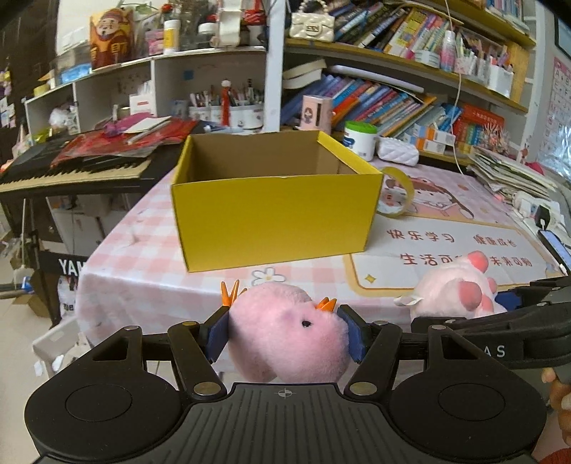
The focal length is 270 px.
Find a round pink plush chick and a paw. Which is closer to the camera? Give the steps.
Round pink plush chick: at (287, 338), depth ≈ 11.3 cm
Paw: at (460, 290), depth ≈ 15.0 cm
Compare the depths: 11.3 < 15.0
Closer: round pink plush chick
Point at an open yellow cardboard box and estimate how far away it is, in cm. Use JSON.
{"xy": [275, 211], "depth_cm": 28.3}
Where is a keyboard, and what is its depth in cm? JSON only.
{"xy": [71, 171], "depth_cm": 54.9}
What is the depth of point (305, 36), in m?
0.558
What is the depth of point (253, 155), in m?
0.444
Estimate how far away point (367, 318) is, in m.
0.294
